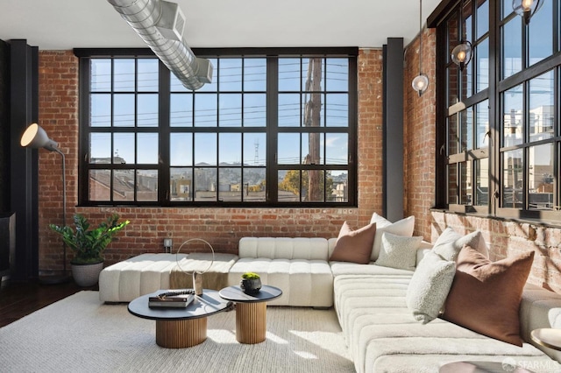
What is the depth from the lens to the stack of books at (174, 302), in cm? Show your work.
Edge pixels: (148, 302), (193, 301)
Real size across the line of sight ≈ 37.2 cm
Apparent size = sqrt((193 - 148)^2 + (302 - 301)^2) = 45 px
Focal length ≈ 450 px
Depth = focal length * real size / apparent size = 450 * 37.2 / 45 = 372.0 cm
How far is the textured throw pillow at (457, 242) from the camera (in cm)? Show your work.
Edge pixels: (433, 246), (486, 252)
Real size across the line of sight ≈ 41.2 cm
Apparent size = sqrt((486 - 433)^2 + (252 - 246)^2) = 53 px
Depth = focal length * real size / apparent size = 450 * 41.2 / 53 = 349.8 cm
